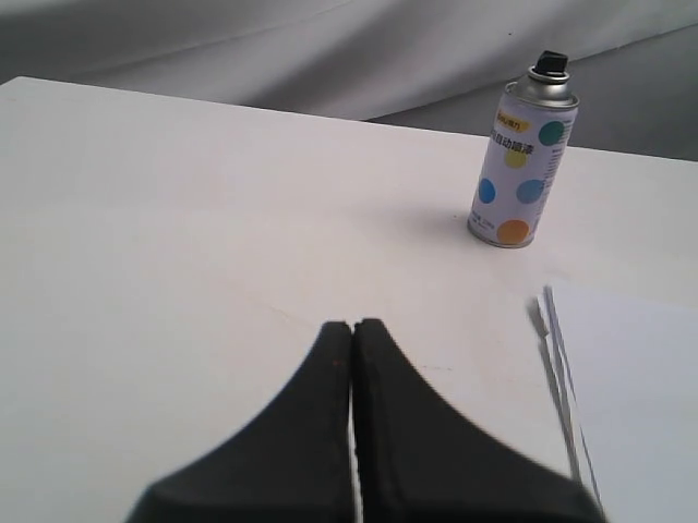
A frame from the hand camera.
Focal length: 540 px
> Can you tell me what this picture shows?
A dark two-fingered gripper points over a white table with a spray can decorated with colorful dots near the far edge, a thin silvery strip and a flat white surface on the right, and grey material behind.
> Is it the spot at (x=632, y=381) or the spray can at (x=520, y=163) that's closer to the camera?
the spot at (x=632, y=381)
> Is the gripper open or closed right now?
The gripper looks closed, with its two dark fingers nearly touching.
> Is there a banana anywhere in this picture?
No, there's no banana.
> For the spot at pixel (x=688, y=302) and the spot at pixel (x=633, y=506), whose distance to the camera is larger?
the spot at pixel (x=688, y=302)
